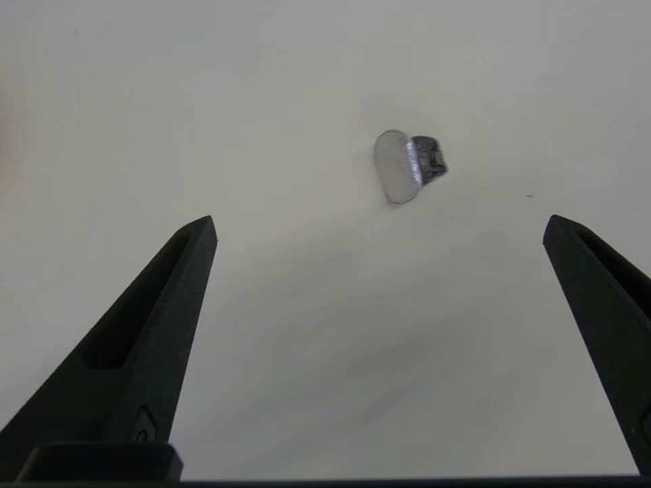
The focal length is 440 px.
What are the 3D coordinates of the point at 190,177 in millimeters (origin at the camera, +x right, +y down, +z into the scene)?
(-70, -35, 231)

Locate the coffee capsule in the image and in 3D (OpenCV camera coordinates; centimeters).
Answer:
[410,165], at (4.1, -3.8, 21.0)

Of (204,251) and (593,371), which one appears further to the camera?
(593,371)

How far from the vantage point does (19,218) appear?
0.235m

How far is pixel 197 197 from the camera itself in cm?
23.2

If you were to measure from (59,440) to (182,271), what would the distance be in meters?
0.041

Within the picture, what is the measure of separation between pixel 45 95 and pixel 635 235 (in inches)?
12.59

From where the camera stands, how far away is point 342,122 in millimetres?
227

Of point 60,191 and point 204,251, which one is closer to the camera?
point 204,251

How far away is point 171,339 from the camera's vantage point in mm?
91

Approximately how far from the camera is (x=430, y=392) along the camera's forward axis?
0.236 m

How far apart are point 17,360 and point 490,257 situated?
0.258 m

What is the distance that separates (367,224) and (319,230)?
0.083 feet

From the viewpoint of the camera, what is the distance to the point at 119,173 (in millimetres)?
232

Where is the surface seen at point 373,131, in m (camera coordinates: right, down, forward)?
(0.025, -0.058, 0.227)

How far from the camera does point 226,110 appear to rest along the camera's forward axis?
22.9cm

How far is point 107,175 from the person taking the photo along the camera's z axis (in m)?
0.233
